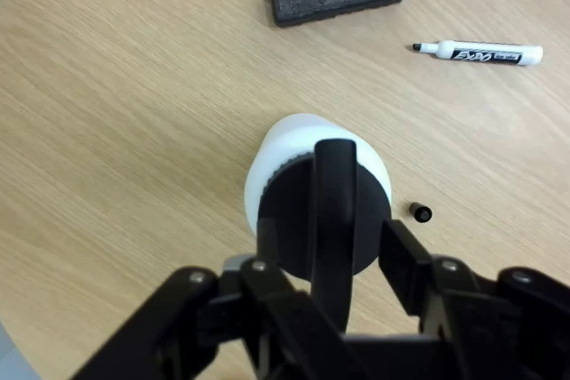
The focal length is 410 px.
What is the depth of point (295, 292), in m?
0.104
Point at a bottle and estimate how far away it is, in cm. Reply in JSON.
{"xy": [278, 147], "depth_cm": 24.1}
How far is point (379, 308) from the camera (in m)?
0.475
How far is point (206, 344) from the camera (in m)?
0.118
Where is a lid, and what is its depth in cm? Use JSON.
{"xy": [286, 221], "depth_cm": 21.2}
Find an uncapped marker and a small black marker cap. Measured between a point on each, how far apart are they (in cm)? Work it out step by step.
Uncapped marker: at (477, 53), depth ≈ 38.8 cm
Small black marker cap: at (420, 212), depth ≈ 42.1 cm
Difference across the image ≈ 15.9 cm
Depth difference = 42.1 - 38.8 = 3.3 cm
Total distance = √(difference across the image² + depth difference²) = √(15.9² + 3.3²) = 16.2 cm
